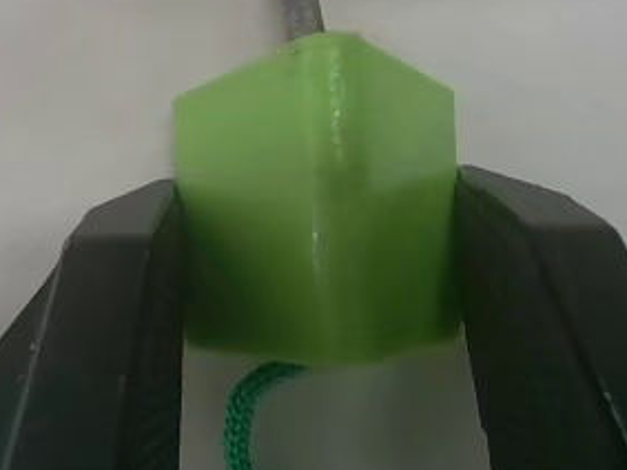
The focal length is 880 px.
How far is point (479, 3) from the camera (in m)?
0.110
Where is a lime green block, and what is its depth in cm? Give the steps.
Pixel: (317, 154)
Endpoints: (314, 36), (318, 364)
Size in pixels = √((318 − 314)² + (364 − 36)²) = 328 px
True size ≈ 3.0 cm
Distance = focal length × true size / size in pixels = 880 × 3.0 / 328 = 8.0 cm
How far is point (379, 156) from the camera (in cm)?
8.4
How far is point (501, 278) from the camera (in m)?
0.081
